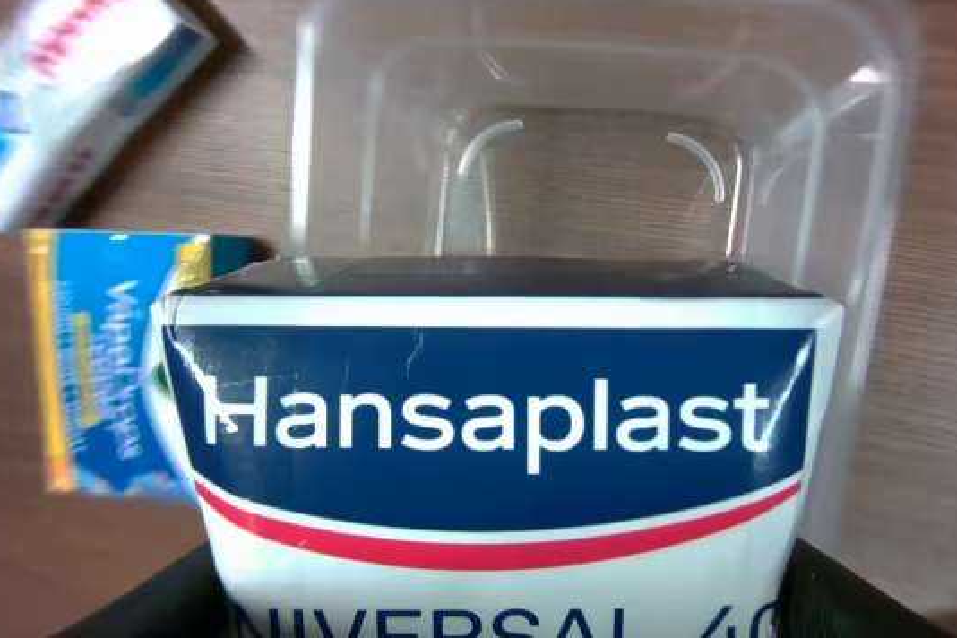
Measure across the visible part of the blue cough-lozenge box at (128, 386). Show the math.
Real size ≈ 10.8 cm
Edges: (121, 496), (139, 233)
Apparent size = √((139 − 121)² + (496 − 233)²) = 264 px
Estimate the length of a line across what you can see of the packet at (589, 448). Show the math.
Real size ≈ 7.1 cm
Edges: (189, 448), (814, 448)
Apparent size = 814 − 189 = 625 px
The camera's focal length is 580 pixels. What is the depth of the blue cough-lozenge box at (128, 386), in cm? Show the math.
Depth = focal length × real size / apparent size = 580 × 10.8 / 264 = 23.7 cm
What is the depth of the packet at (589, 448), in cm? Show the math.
Depth = focal length × real size / apparent size = 580 × 7.1 / 625 = 6.6 cm
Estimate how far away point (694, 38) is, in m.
0.21
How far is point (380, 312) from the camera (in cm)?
6.3
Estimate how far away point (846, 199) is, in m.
0.21
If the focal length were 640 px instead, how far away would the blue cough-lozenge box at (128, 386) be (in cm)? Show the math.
Depth = focal length × real size / apparent size = 640 × 10.8 / 264 = 26.2 cm
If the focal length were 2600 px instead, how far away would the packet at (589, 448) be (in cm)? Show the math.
Depth = focal length × real size / apparent size = 2600 × 7.1 / 625 = 29.5 cm
